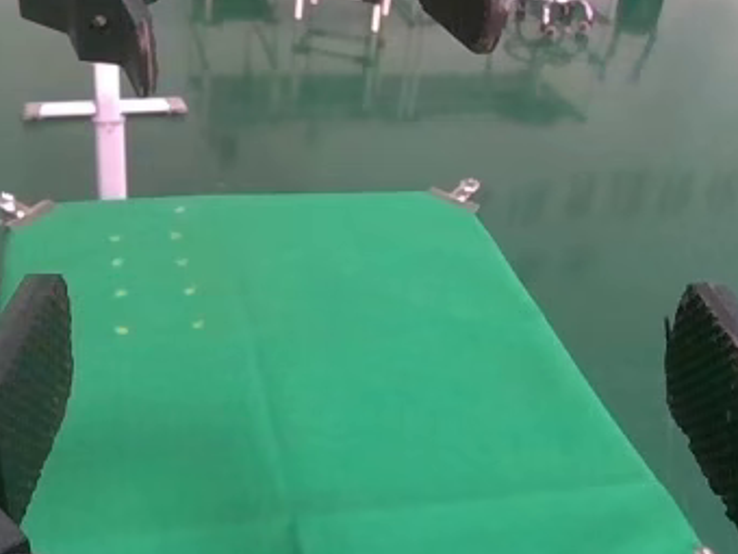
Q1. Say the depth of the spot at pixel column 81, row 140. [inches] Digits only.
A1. 94.5

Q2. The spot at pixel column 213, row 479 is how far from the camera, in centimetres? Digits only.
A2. 80.2

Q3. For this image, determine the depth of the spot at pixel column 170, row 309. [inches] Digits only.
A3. 39.0

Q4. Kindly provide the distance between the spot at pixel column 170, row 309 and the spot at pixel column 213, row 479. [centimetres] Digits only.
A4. 24.6

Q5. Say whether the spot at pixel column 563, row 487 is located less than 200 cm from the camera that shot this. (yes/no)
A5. Yes.

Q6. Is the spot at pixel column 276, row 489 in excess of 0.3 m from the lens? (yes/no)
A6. Yes.

